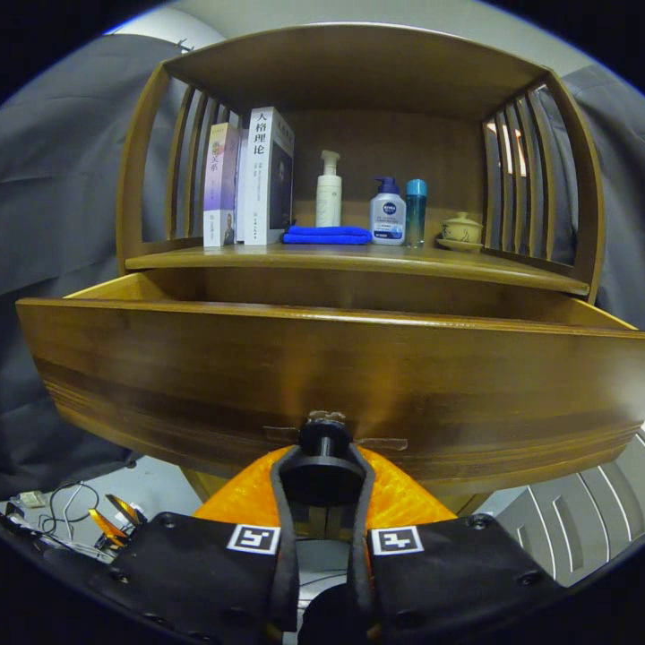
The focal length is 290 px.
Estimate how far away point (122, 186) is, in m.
0.239
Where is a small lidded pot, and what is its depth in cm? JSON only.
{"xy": [461, 229], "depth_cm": 44.5}
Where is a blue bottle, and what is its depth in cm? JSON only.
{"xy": [416, 211], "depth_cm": 44.6}
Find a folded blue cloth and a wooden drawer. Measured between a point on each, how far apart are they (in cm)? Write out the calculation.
Folded blue cloth: pixel (326, 235), depth ≈ 41.8 cm
Wooden drawer: pixel (341, 376), depth ≈ 12.1 cm
Offset across the image ≈ 19.2 cm
Depth offset = 41.8 − 12.1 = 29.7 cm
Total distance = √(offset across the image² + depth offset²) = √(19.2² + 29.7²) = 35.4 cm
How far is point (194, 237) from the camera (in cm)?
41.5
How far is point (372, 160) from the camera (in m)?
0.497
